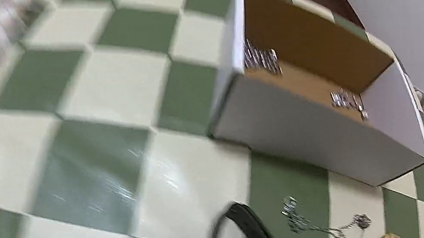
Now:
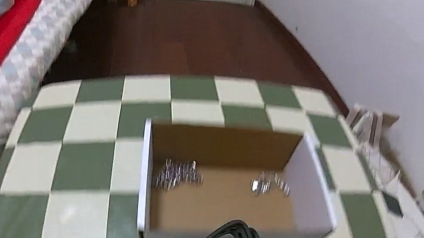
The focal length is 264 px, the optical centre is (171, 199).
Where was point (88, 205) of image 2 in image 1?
[139, 67]
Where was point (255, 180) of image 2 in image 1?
[334, 93]
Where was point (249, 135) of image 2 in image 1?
[343, 38]
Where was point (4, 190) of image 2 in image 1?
[29, 44]
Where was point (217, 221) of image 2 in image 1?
hidden
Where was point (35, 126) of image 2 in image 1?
out of view
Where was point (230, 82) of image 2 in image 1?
[306, 2]
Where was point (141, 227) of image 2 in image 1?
[238, 70]
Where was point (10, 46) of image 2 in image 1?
out of view
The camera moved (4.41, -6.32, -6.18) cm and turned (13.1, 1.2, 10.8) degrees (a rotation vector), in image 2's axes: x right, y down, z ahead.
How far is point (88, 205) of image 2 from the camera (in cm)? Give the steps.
Same point in image 1: (139, 67)
Lens distortion: too large to triangulate
Estimated depth ≈ 28.3 cm
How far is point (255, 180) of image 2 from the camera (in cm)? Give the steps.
Same point in image 1: (334, 93)
Lens distortion: too large to triangulate
Estimated depth ≈ 30.6 cm
